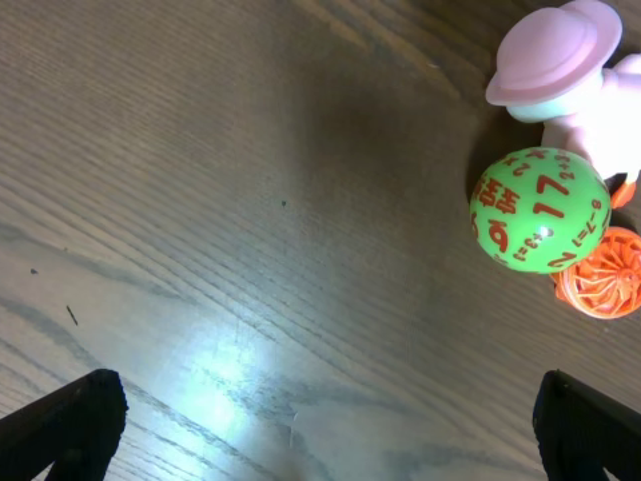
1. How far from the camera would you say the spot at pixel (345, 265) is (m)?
Somewhere near 0.26 metres.
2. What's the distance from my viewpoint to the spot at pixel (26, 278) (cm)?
Looks like 26 centimetres.
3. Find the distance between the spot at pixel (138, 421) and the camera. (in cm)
About 27 centimetres from the camera.
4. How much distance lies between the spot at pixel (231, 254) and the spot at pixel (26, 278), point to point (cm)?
Somewhere around 13 centimetres.
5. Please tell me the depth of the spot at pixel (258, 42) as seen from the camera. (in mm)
253 millimetres.
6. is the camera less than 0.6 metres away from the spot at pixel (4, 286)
Yes
